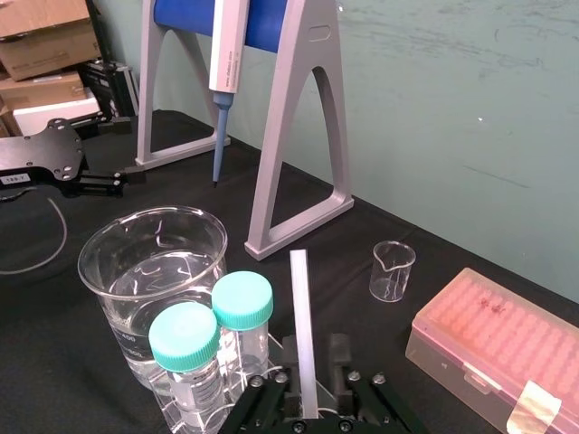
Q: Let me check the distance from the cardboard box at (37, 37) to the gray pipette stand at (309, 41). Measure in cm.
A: 160.5 cm
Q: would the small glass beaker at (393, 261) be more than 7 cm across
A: no
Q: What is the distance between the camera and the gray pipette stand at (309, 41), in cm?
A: 30.9 cm
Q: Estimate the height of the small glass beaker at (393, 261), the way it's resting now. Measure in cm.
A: 4.9 cm
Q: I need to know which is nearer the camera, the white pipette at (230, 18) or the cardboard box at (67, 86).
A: the white pipette
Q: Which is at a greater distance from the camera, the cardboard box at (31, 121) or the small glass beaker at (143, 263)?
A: the cardboard box
